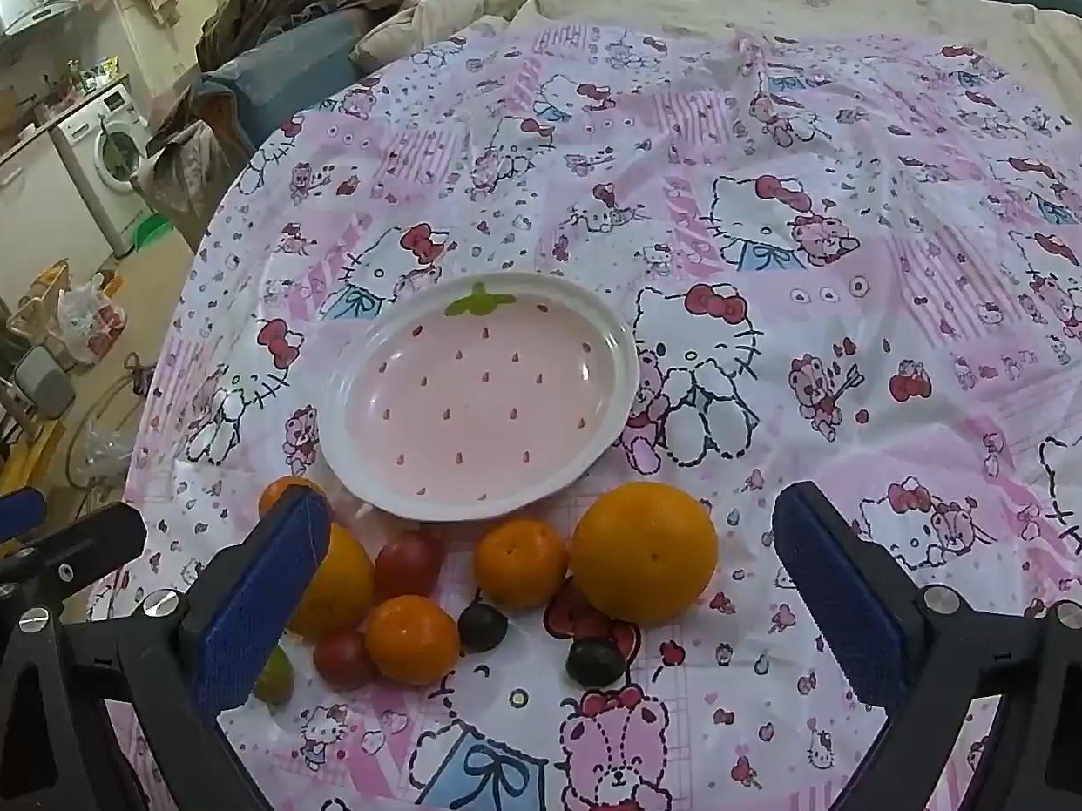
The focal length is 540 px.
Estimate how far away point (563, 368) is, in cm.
34.7
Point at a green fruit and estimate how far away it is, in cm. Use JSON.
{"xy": [276, 678], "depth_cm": 19.3}
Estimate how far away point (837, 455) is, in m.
0.26
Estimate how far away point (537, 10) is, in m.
0.88
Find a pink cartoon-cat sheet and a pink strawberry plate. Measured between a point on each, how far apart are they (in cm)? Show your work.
Pink cartoon-cat sheet: pixel (886, 280), depth ≈ 31.6 cm
Pink strawberry plate: pixel (484, 390), depth ≈ 34.6 cm
Gap across the image ≈ 28.2 cm
Depth gap = 34.6 − 31.6 = 3.0 cm
Total distance = √(gap across the image² + depth gap²) = √(28.2² + 3.0²) = 28.4 cm
